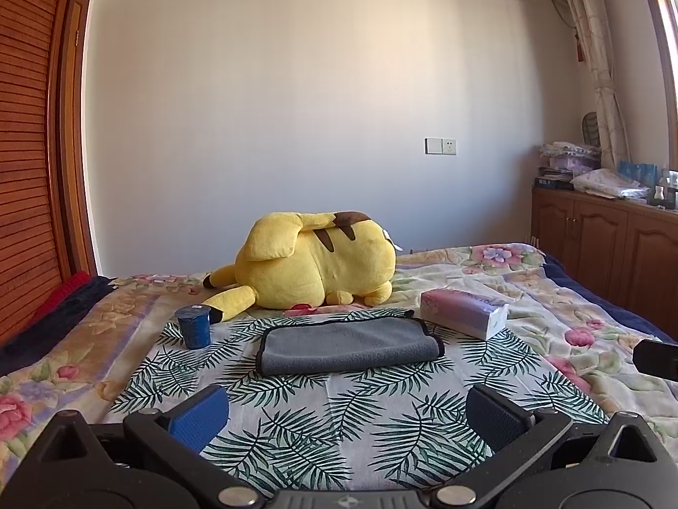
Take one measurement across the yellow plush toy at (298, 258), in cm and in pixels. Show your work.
Physical size ≈ 21.6 cm
Edge pixels: (294, 213), (302, 303)
Apparent size = √((302 − 294)² + (303 − 213)²) = 90 px
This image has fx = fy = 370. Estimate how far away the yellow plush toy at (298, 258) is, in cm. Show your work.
Distance from the camera = focal length × physical size ÷ apparent size = 370 × 21.6 ÷ 90 = 88.8 cm
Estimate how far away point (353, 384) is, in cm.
52.4
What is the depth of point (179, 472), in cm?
6.5
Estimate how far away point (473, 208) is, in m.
1.918
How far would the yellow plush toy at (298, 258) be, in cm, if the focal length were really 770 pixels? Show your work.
Distance from the camera = focal length × physical size ÷ apparent size = 770 × 21.6 ÷ 90 = 184.8 cm
